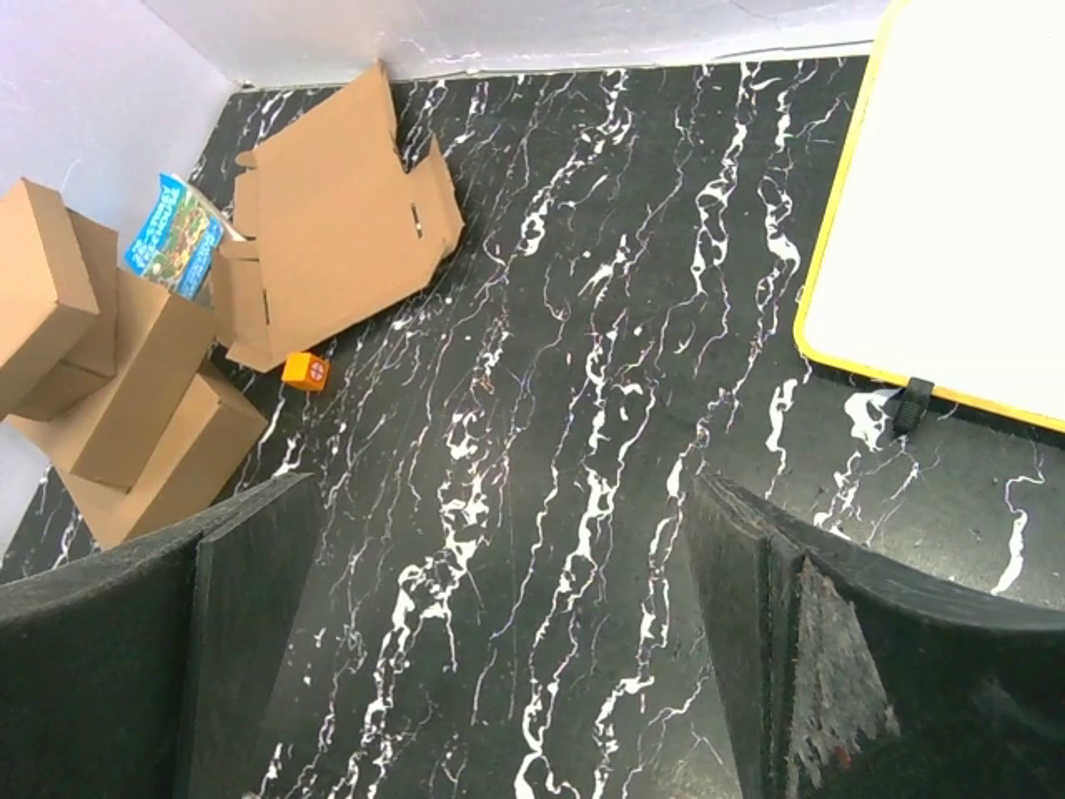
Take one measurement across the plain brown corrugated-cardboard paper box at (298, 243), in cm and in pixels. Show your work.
Actual size ≈ 27.1 cm
Endpoints: (215, 299), (438, 150)
Apparent size = √((438 - 215)² + (299 - 150)²) = 268 px
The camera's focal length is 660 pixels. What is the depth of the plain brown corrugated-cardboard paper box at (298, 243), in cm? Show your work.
Distance = focal length × actual size / apparent size = 660 × 27.1 / 268 = 66.7 cm
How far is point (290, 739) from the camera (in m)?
0.523
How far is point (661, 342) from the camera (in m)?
0.498
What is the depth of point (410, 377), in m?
0.594
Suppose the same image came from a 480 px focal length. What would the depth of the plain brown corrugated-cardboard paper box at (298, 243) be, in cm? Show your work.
Distance = focal length × actual size / apparent size = 480 × 27.1 / 268 = 48.5 cm
